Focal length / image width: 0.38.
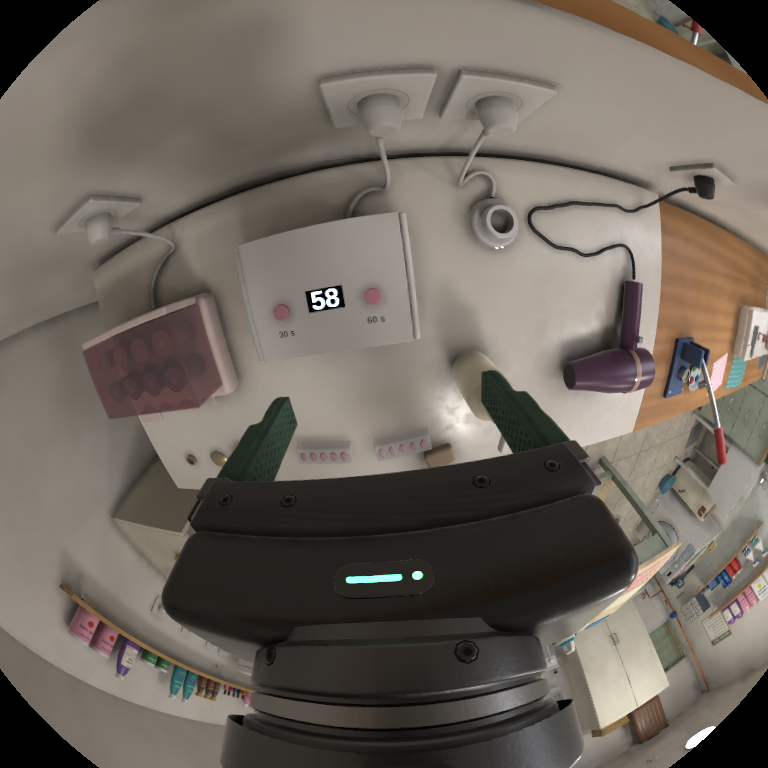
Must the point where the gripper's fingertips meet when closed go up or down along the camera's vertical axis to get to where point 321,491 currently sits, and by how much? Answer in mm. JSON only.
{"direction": "down", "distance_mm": 20}

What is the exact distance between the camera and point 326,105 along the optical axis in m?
0.148

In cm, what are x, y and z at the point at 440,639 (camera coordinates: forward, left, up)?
(3.0, -0.8, -3.8)

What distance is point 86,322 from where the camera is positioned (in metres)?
0.641

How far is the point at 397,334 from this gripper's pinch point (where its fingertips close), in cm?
15.7

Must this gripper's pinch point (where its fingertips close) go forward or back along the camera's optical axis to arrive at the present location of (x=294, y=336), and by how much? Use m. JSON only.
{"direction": "forward", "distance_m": 0.142}

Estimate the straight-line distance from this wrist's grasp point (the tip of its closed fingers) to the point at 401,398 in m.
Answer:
0.274

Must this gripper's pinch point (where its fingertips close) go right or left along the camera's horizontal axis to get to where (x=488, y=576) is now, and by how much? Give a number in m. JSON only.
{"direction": "right", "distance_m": 0.018}

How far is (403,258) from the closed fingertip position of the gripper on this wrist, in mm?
175

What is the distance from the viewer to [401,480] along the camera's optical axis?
7.2cm

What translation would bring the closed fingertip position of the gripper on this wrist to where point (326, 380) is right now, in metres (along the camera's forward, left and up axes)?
(0.258, 0.086, 0.014)

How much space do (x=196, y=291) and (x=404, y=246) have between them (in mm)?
316

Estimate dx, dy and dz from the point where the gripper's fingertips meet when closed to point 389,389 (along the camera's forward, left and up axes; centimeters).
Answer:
(26.6, -0.7, 0.0)

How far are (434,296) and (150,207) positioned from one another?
413 mm

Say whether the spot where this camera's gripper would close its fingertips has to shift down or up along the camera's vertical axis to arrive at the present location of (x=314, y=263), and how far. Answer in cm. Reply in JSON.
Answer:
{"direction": "up", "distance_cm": 13.2}

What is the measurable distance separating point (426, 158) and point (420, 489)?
0.391 m

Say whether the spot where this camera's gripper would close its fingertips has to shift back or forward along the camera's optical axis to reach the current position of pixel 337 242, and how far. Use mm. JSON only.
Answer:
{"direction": "forward", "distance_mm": 101}

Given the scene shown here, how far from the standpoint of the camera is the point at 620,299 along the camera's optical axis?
36.4cm

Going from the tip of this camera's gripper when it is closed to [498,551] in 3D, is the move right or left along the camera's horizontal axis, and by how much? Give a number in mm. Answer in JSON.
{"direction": "right", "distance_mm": 21}

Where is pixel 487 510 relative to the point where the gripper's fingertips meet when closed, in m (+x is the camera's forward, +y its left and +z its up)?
(-0.105, -0.022, -0.020)
